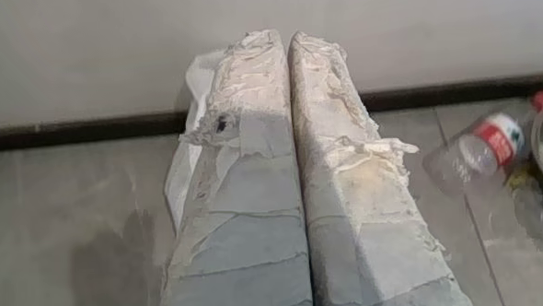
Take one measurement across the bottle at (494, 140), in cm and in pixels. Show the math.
Real size ≈ 6.7 cm
Edges: (481, 120), (509, 164)
Apparent size = √((509 − 481)² + (164 − 120)²) = 52 px
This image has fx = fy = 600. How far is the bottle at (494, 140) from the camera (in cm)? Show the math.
Distance from the camera = focal length × real size ÷ apparent size = 600 × 6.7 ÷ 52 = 77.3 cm
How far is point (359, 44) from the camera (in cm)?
78.7
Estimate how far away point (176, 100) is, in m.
0.84
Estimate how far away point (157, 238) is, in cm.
78.8
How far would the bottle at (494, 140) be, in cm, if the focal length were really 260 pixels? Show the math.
Distance from the camera = focal length × real size ÷ apparent size = 260 × 6.7 ÷ 52 = 33.5 cm
